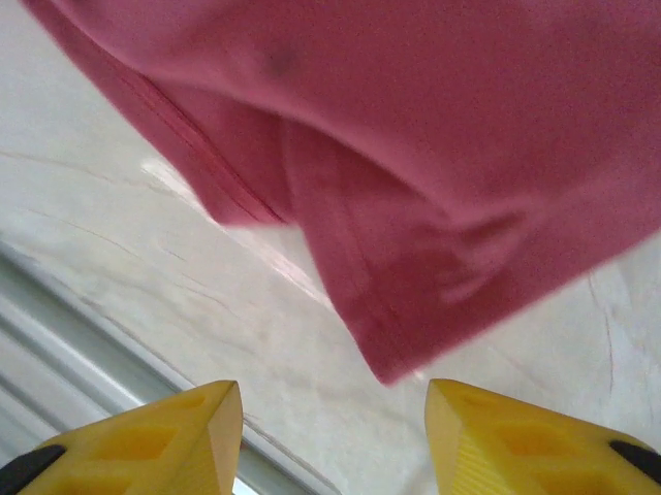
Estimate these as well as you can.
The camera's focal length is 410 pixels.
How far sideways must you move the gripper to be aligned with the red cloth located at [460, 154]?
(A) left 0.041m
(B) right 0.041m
B

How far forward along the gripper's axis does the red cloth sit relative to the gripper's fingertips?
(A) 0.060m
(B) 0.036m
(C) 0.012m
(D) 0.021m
A

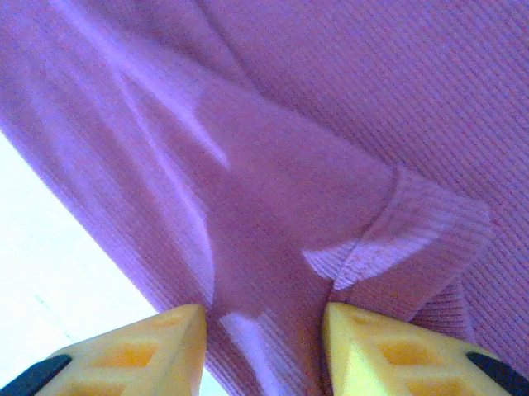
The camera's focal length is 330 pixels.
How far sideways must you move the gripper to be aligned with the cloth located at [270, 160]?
Right 0.001m

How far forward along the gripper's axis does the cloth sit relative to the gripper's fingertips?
0.010m

